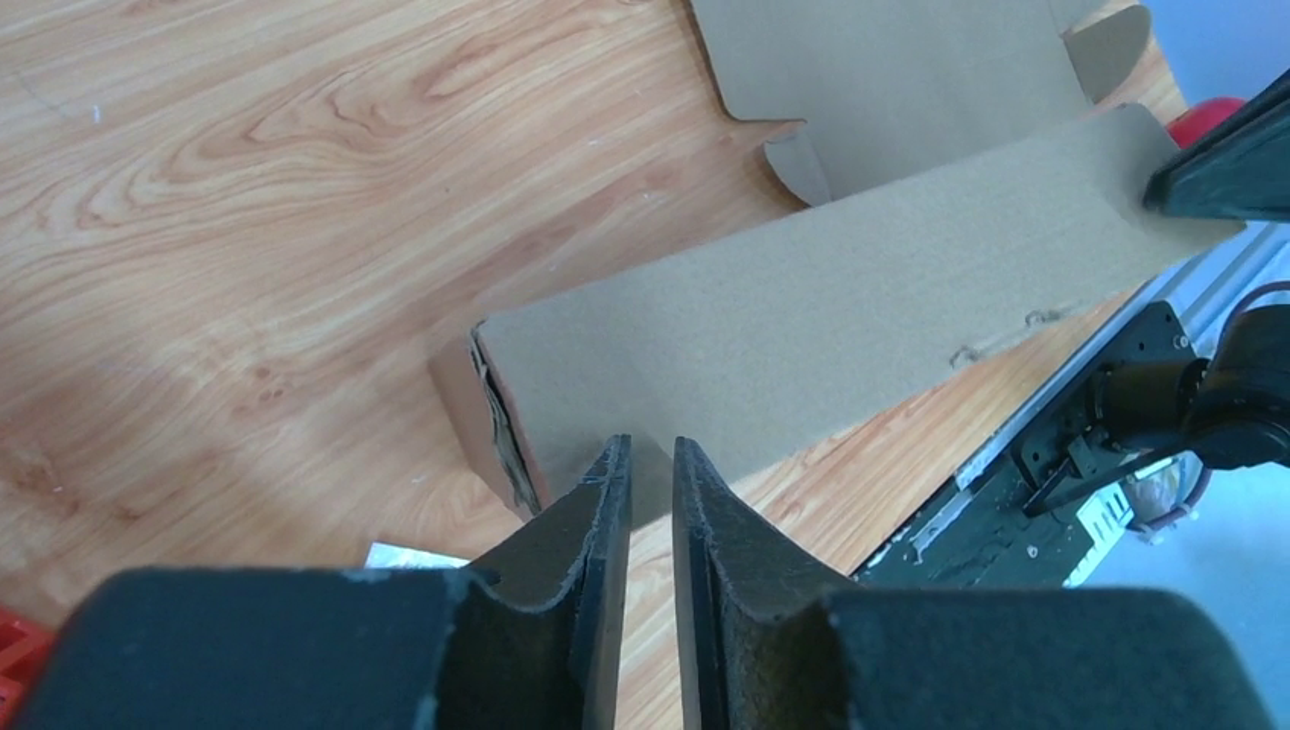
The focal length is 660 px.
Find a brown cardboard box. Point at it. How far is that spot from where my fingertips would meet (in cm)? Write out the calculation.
Where the fingertips would meet: pixel (650, 448), depth: about 14.9 cm
Brown cardboard box: pixel (746, 345), depth: about 16.9 cm
Forward = object depth - fingertip depth = 16.9 - 14.9 = 2.0 cm
Right of the fingertips: about 2.4 cm
Down from the fingertips: about -2.4 cm
Total distance = sqrt(forward^2 + right^2 + down^2) = sqrt(2.0^2 + 2.4^2 + (-2.4)^2) = 3.9 cm
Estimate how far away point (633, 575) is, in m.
0.354
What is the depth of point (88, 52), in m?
0.282
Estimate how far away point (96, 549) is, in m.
0.272
